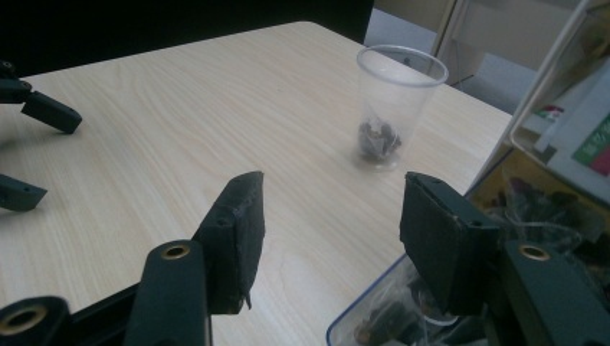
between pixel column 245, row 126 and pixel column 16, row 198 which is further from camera pixel column 245, row 126
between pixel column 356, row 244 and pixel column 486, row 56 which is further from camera pixel column 486, row 56
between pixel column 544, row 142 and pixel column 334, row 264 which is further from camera pixel column 334, row 264
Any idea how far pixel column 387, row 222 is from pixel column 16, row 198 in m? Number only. 0.272
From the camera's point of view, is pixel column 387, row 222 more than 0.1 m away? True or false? true
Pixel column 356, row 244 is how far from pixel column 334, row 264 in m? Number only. 0.024
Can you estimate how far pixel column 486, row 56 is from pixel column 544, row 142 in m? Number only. 2.300
